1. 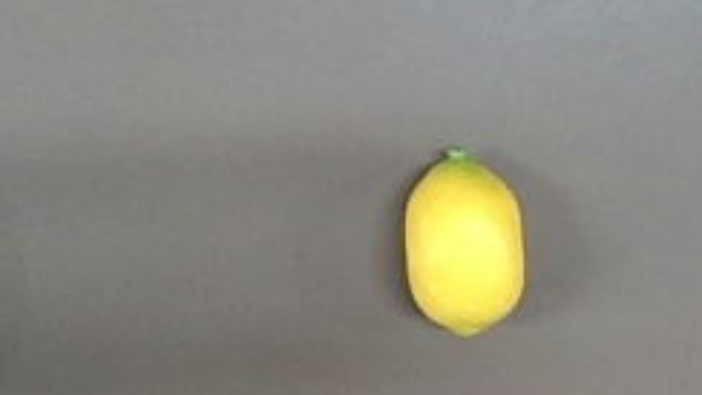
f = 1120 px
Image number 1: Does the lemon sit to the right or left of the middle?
right

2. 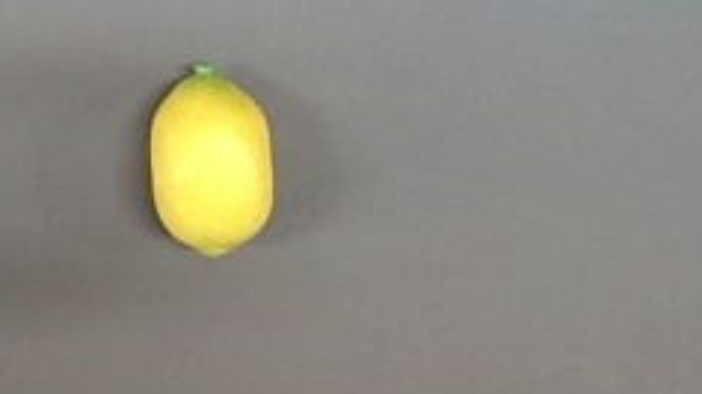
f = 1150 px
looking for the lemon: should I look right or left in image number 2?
left

